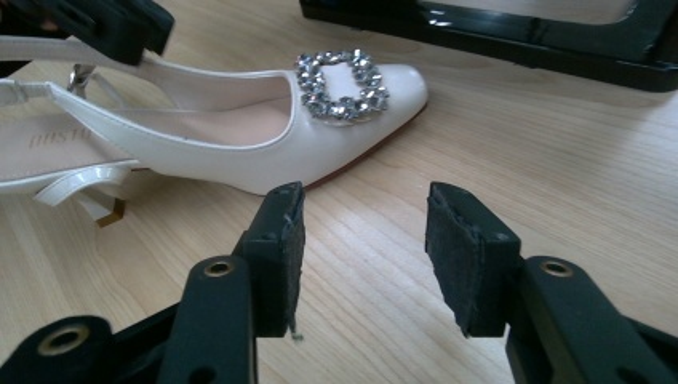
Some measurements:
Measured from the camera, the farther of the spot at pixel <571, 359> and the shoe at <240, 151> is the shoe at <240, 151>.
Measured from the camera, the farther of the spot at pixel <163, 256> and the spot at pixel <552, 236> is the spot at pixel <163, 256>.
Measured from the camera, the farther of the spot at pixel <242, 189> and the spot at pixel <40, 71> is the spot at pixel <40, 71>.
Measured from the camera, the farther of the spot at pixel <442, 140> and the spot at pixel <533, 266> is the spot at pixel <442, 140>.
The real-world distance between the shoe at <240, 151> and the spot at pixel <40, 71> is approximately 15.0 in.
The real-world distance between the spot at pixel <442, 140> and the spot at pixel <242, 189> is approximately 4.4 in.
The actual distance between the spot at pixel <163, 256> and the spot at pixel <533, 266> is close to 7.2 in.
